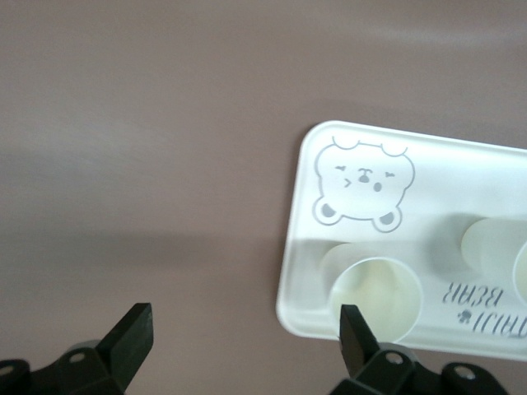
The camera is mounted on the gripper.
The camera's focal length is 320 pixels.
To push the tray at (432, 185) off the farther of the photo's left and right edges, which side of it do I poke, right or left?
Right

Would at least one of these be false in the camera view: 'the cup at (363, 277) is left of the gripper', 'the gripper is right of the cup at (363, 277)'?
Yes

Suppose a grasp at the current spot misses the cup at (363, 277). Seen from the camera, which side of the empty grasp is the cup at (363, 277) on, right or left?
Right

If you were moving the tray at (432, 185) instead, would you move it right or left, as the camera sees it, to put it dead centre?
Left

